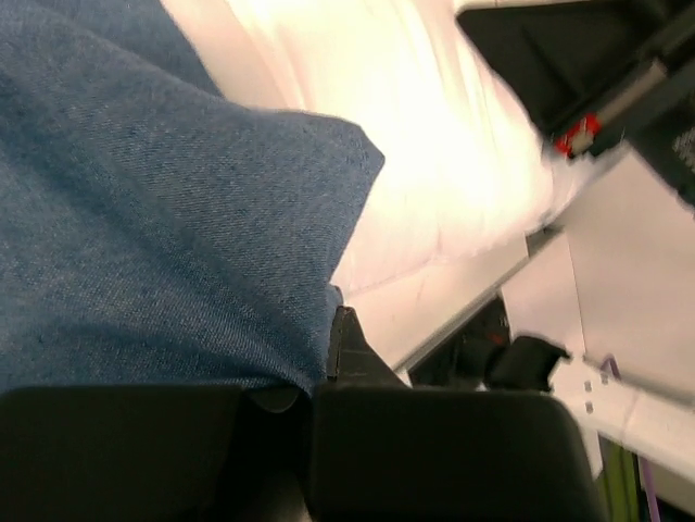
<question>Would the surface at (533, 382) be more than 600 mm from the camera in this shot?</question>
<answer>Nope</answer>
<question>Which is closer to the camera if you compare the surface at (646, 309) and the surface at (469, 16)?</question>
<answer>The surface at (469, 16)</answer>
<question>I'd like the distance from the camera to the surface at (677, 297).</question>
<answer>621 mm</answer>
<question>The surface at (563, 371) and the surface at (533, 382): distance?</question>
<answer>34 mm</answer>
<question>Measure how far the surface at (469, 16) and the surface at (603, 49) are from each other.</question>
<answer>67 mm</answer>
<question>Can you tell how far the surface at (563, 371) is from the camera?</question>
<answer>475 mm</answer>
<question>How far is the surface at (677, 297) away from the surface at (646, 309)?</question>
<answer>52 mm</answer>
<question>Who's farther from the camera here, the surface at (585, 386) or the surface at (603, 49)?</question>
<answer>The surface at (585, 386)</answer>
